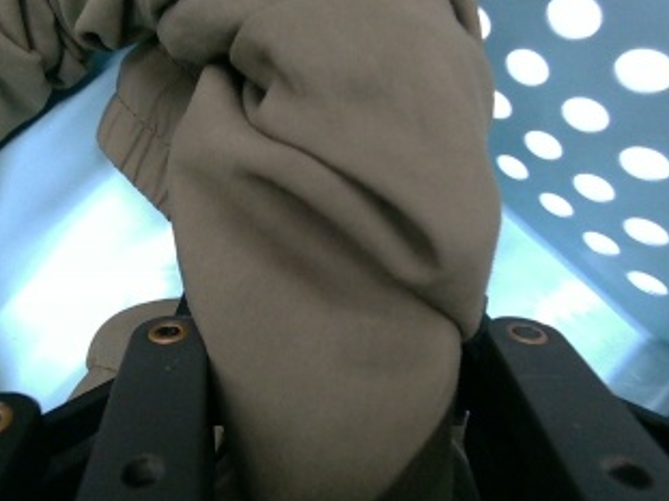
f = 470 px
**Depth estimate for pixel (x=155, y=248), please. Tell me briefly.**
Around 14 centimeters.

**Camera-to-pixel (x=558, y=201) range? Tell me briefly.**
I'd estimate 13 centimeters.

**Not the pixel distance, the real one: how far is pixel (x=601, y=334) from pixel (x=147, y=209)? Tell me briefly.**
Looks like 14 centimeters.

